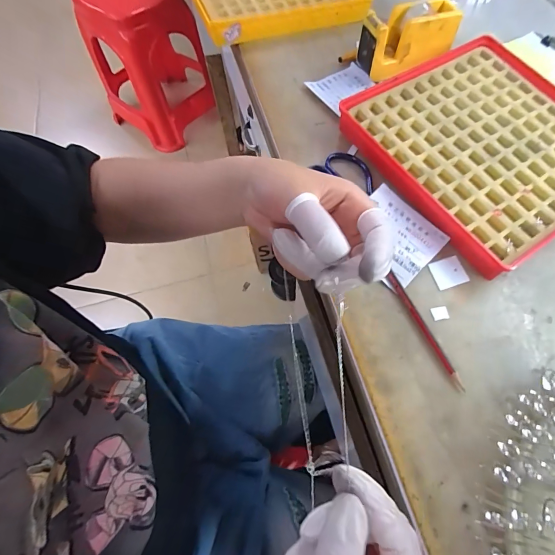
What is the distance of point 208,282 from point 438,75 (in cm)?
90.0

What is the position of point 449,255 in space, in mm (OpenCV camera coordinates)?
(183, -23, 330)

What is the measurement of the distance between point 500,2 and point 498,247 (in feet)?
1.99

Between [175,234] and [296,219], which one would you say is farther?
[175,234]

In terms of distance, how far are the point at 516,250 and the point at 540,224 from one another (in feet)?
0.17

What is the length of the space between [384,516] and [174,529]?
12.73 inches

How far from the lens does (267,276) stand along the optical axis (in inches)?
44.29

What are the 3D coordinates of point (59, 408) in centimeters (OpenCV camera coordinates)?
(-15.5, 9.5, 26.1)

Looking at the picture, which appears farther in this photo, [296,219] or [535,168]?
[535,168]

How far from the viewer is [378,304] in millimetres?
312

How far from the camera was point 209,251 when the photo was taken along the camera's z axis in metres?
1.13

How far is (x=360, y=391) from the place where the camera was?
0.28 meters

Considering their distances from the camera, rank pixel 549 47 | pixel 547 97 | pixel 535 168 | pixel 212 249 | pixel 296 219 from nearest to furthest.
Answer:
pixel 296 219 → pixel 535 168 → pixel 547 97 → pixel 549 47 → pixel 212 249

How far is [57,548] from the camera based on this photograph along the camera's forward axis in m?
0.24

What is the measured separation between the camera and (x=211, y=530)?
380 millimetres

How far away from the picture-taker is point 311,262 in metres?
0.20

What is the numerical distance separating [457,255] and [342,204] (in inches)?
7.72

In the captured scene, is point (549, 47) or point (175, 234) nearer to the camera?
point (175, 234)

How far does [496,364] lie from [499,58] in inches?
16.54

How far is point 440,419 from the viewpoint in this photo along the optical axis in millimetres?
266

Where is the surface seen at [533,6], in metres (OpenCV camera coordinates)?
(0.474, -0.502, 0.552)

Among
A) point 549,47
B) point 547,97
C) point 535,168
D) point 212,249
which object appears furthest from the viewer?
point 212,249

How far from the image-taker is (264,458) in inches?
17.27
